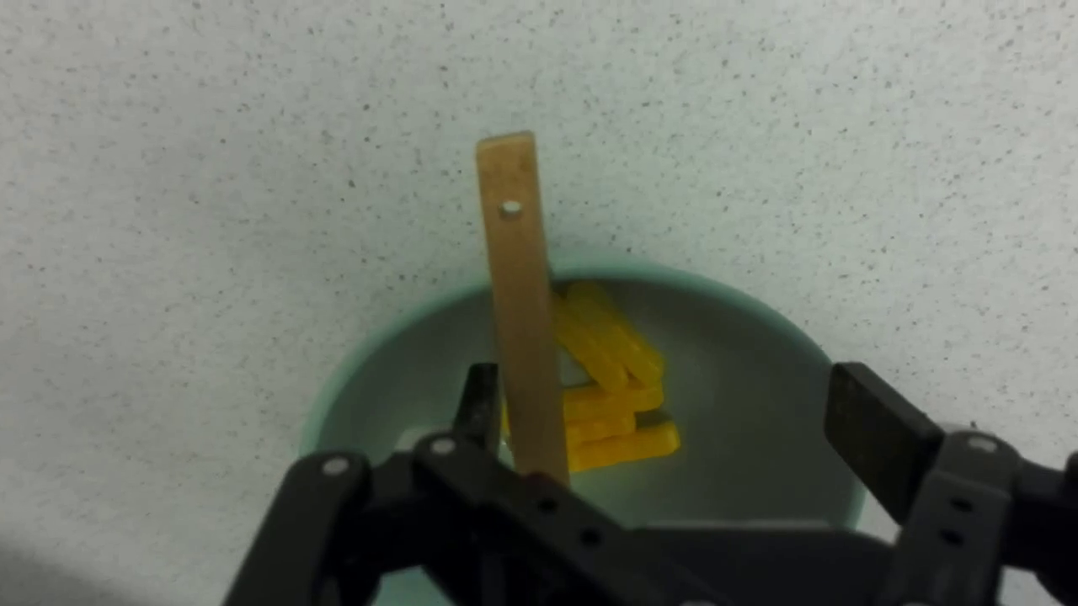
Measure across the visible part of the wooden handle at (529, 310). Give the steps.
Actual size ~ 1.3 cm
Opposite edges: (494, 314), (550, 308)
Apparent size = sqrt((550 - 494)**2 + (314 - 308)**2) = 56 px
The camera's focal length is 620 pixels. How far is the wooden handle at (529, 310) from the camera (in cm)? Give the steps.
Distance from the camera = focal length * actual size / apparent size = 620 * 1.3 / 56 = 14.4 cm
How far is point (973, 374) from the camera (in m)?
0.271
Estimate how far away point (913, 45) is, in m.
0.207
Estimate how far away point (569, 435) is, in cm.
25.4
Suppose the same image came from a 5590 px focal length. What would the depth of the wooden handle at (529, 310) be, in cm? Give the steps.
Distance from the camera = focal length * actual size / apparent size = 5590 * 1.3 / 56 = 129.8 cm
